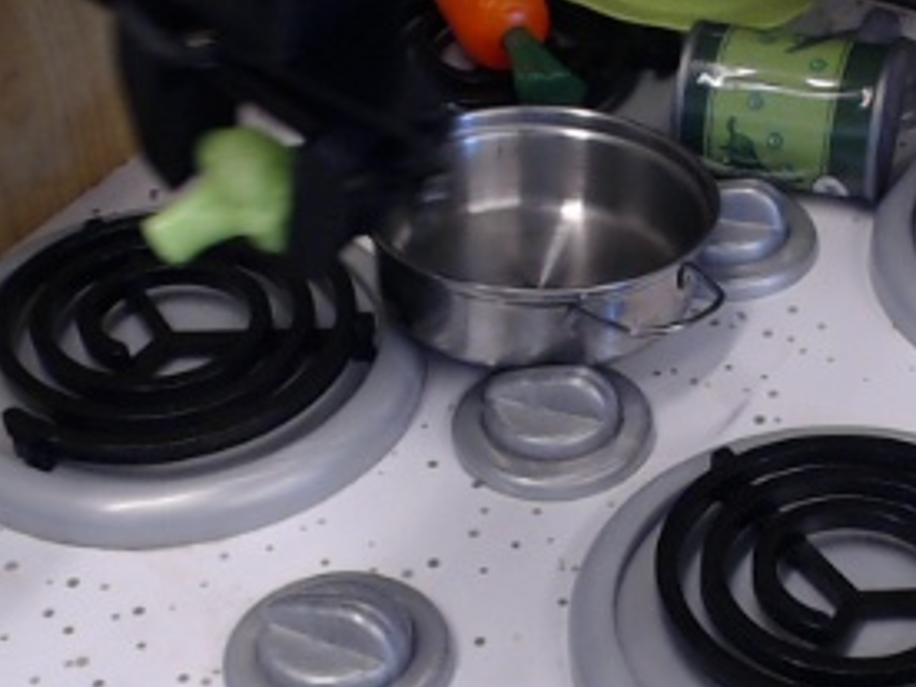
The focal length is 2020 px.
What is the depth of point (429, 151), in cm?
45.6
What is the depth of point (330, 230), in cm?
47.8
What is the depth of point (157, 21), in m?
0.469
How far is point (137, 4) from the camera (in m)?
0.468
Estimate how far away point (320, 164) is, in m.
0.461
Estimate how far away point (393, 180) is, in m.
0.466
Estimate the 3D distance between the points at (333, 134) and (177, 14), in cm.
5.1
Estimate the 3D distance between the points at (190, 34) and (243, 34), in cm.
3.0
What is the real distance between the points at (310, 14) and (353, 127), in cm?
2.8
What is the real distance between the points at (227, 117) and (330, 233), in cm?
6.2
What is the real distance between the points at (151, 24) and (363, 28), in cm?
5.1
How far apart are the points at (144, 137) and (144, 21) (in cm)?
3.9
